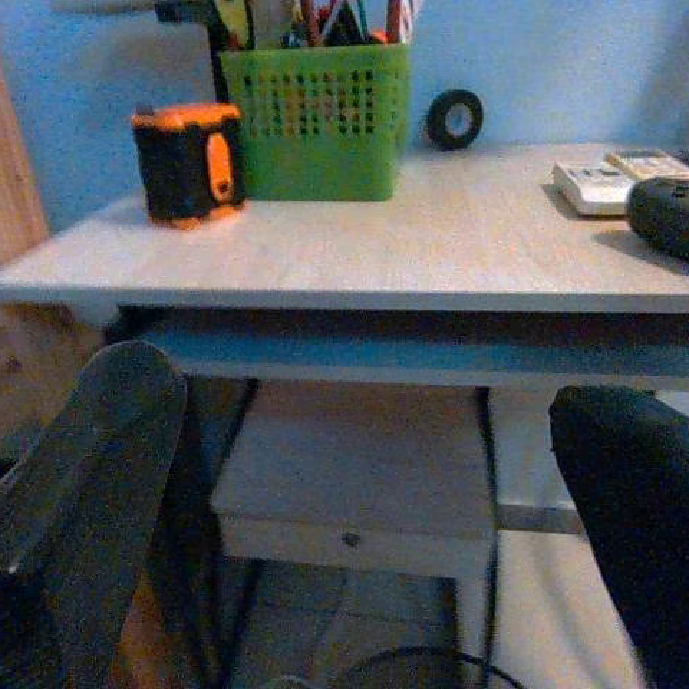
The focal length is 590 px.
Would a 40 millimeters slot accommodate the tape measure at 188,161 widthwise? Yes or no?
no
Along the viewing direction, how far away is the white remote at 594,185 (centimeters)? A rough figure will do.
It's 43 centimeters away.
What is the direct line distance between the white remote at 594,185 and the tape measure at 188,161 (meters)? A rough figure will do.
About 0.30 meters apart.
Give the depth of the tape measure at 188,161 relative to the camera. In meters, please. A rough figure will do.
Maybe 0.43 meters.
